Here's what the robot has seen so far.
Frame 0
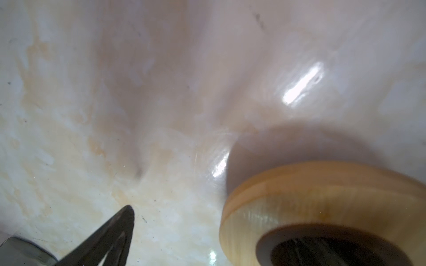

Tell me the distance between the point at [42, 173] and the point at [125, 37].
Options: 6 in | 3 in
6 in
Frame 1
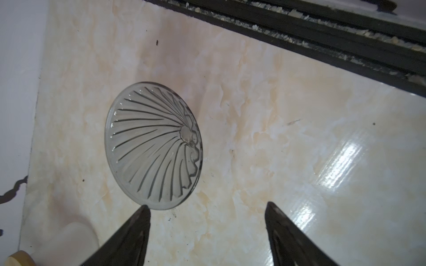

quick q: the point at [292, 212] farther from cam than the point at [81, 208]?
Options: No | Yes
No
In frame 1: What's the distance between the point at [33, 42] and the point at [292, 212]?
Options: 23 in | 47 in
23 in
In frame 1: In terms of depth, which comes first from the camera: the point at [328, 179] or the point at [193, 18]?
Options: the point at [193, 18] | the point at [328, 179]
the point at [328, 179]
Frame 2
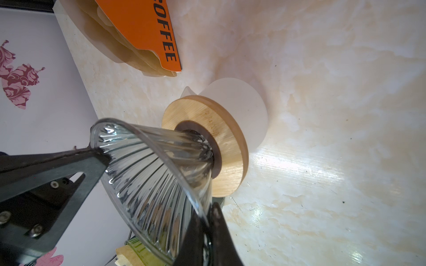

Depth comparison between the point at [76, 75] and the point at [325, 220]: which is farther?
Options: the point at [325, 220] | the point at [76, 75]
the point at [76, 75]
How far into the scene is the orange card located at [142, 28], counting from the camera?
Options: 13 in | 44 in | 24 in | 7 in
7 in
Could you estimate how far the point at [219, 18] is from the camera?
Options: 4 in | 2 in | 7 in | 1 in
7 in
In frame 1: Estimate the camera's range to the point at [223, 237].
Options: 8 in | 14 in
8 in
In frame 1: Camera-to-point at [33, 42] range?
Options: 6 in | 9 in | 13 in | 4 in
13 in
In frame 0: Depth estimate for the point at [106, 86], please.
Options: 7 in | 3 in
3 in
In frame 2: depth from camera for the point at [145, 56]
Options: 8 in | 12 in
8 in
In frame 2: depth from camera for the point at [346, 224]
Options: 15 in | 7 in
7 in
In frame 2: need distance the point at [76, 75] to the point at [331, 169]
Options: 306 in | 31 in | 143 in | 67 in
31 in
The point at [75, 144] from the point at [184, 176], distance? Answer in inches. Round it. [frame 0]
3 in
